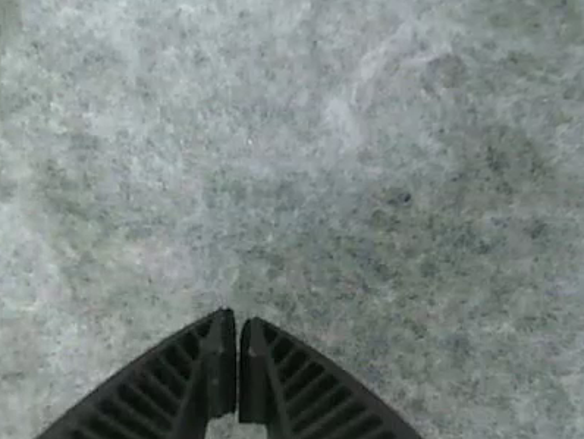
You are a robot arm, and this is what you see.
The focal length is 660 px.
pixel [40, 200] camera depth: 14 centimetres.
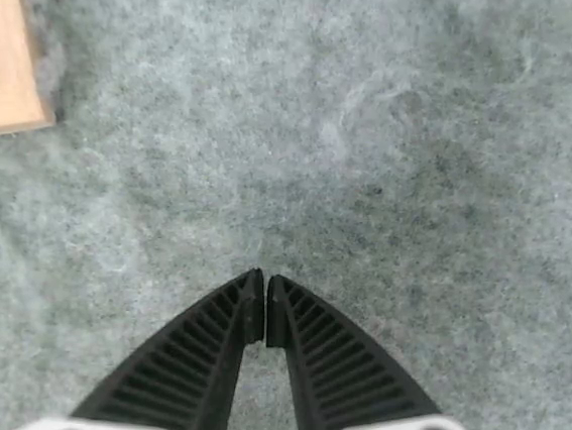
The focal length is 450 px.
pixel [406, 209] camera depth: 14 centimetres.
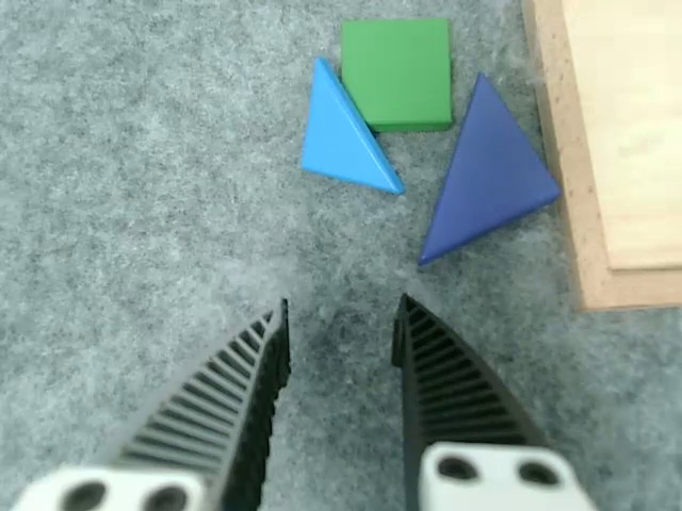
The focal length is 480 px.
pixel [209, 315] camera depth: 15 centimetres.
